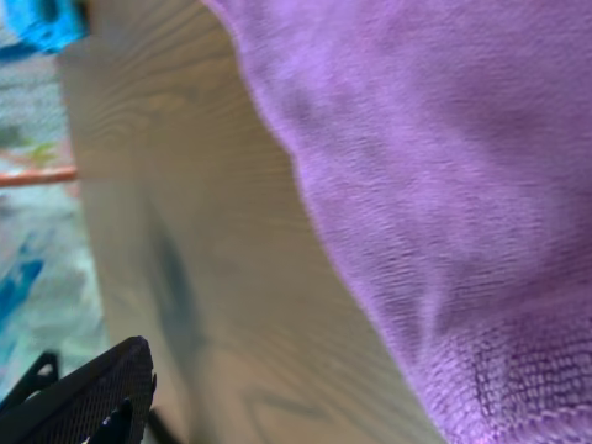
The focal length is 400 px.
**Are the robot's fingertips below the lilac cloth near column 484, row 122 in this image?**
Yes.

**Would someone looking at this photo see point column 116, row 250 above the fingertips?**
Yes.

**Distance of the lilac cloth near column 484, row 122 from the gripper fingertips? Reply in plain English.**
Measured at the fingertips, my distance to the lilac cloth is 0.079 metres.

